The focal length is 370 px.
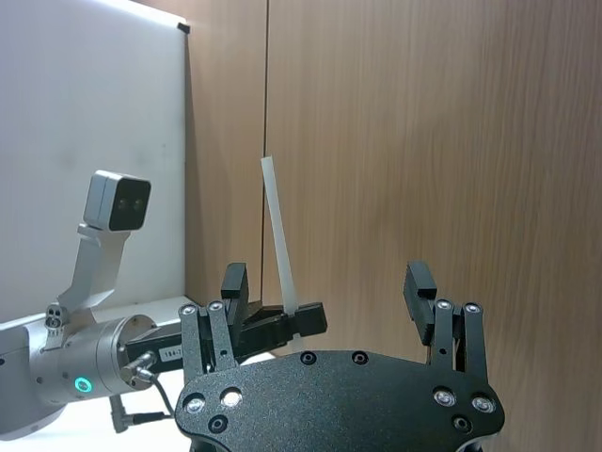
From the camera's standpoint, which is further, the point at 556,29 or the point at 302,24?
the point at 302,24

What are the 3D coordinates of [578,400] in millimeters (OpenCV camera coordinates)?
(230, 146, 305)

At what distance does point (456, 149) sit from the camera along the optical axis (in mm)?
377

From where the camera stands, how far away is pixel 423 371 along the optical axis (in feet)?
0.38

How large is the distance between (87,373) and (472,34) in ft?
1.46

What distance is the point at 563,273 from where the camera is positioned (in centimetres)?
31.1

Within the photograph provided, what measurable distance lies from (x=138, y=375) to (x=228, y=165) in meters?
0.54

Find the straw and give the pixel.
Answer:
(280, 236)

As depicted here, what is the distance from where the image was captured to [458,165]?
377 millimetres

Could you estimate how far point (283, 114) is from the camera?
590 mm

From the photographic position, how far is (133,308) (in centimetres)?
87.1

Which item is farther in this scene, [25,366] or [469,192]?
[469,192]

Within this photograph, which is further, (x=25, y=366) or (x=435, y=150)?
(x=435, y=150)

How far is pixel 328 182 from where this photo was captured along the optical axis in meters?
0.52

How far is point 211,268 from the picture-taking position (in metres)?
0.84

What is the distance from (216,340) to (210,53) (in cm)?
75.9

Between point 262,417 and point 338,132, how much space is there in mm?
442

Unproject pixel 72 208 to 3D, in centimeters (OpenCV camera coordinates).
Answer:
(-48.0, -3.6, 76.5)
